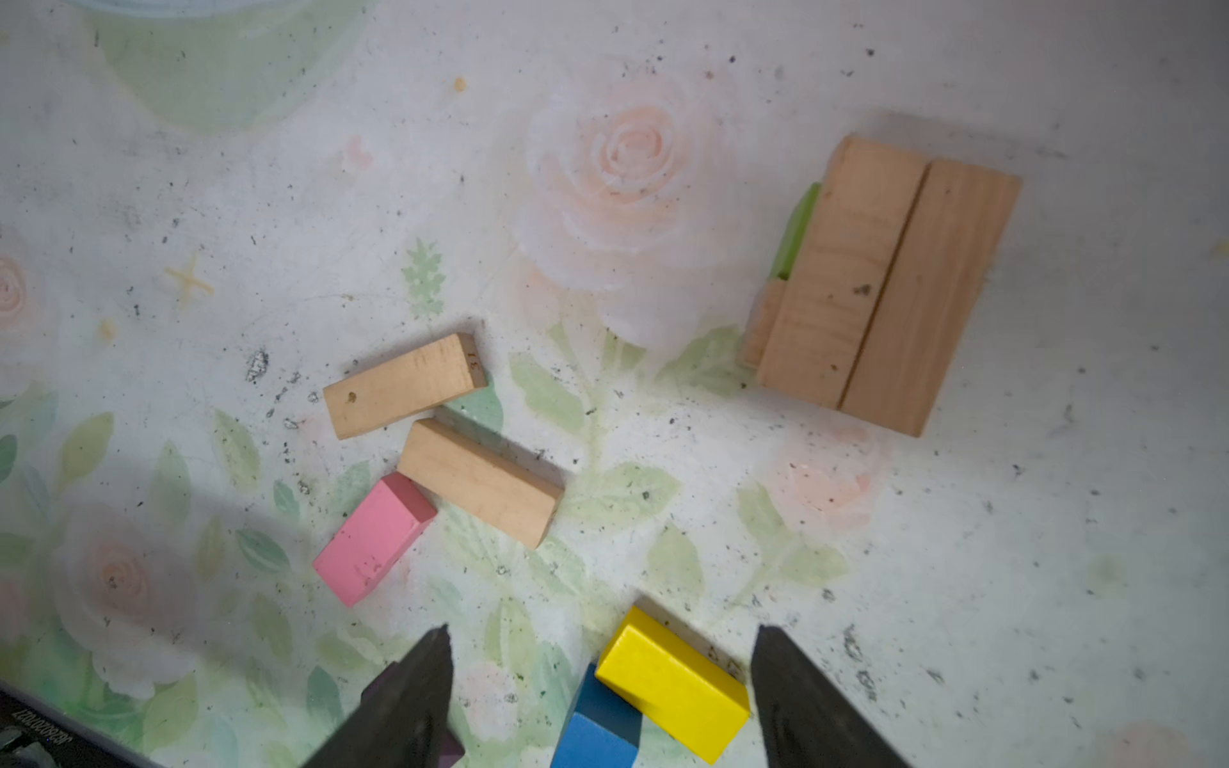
How long would the pink block at [394, 513] be if I held it up to a ruler?
about 6.3 cm
How long would the plain tan wood block at [433, 374] be if I held it up to a ruler?
about 7.7 cm
How wide does the plain tan wood block at [433, 374] measure?
about 2.5 cm
Across, is the pink block at [394, 513] bigger than 1.7 cm?
yes
I want to know how far the pink block at [394, 513] is from the camera.
about 20.2 cm
